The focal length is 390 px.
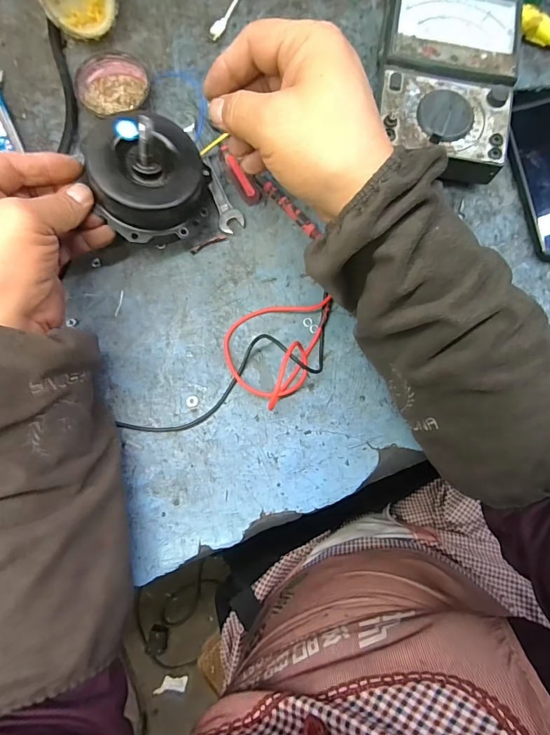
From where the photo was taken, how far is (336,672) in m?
0.259

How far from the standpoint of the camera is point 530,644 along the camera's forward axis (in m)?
0.231

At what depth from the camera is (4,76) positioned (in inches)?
14.62

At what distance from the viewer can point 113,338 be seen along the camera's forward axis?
337mm

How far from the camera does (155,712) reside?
102.7cm

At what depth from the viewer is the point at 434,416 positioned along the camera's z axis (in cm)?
26.9

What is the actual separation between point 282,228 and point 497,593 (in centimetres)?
44.5

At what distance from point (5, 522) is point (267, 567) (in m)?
0.366

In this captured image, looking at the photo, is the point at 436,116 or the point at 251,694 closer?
the point at 251,694

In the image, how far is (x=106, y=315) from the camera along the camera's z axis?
0.340 metres

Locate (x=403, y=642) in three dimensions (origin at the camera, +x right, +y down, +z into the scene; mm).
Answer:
(87, 184, 264)

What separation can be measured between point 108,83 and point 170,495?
0.368 metres

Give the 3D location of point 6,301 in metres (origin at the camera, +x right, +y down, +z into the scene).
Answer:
(-0.154, -0.039, 0.238)

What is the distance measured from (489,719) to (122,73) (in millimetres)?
541

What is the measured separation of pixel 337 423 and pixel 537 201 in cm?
26.8

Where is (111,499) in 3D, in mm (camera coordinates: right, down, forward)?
(-111, 89, 280)

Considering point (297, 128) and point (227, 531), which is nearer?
point (297, 128)

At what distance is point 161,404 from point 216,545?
0.390 ft

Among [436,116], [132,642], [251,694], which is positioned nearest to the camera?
[251,694]

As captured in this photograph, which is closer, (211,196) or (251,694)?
(251,694)

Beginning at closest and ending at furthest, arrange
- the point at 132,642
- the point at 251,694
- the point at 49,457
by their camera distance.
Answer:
1. the point at 49,457
2. the point at 251,694
3. the point at 132,642

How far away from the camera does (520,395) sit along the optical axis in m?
0.229

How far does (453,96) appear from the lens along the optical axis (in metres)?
0.308
